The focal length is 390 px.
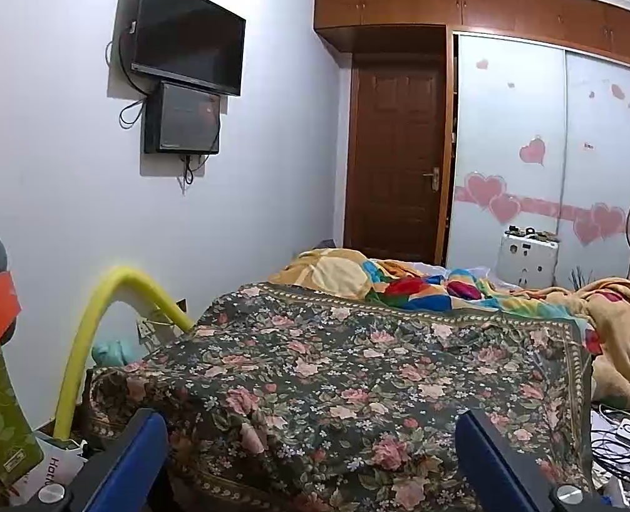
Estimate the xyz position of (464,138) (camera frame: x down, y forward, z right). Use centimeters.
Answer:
(-80.0, 232.8, 97.4)

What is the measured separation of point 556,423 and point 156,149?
1.484 meters

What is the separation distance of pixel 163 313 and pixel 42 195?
2.355 feet

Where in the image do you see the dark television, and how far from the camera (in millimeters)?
(188, 32), 1322 millimeters

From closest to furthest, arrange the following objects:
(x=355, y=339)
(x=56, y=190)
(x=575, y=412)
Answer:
(x=575, y=412) < (x=355, y=339) < (x=56, y=190)

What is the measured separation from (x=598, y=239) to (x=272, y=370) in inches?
95.28

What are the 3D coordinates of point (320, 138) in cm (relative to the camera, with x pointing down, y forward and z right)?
(-92.6, 291.9, 4.2)

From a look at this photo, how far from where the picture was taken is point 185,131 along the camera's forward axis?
56.38 inches

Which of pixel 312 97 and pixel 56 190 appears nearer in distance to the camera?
pixel 56 190

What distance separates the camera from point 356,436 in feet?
1.839

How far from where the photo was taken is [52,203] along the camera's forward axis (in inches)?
39.35

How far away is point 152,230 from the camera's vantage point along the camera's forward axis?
1.445 m

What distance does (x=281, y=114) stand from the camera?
230.4cm

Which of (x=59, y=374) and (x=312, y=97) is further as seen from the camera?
(x=312, y=97)

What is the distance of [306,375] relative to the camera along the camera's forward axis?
75.2 cm

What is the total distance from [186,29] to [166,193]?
0.704 m

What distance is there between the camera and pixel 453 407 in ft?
2.070

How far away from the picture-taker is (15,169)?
0.851 meters
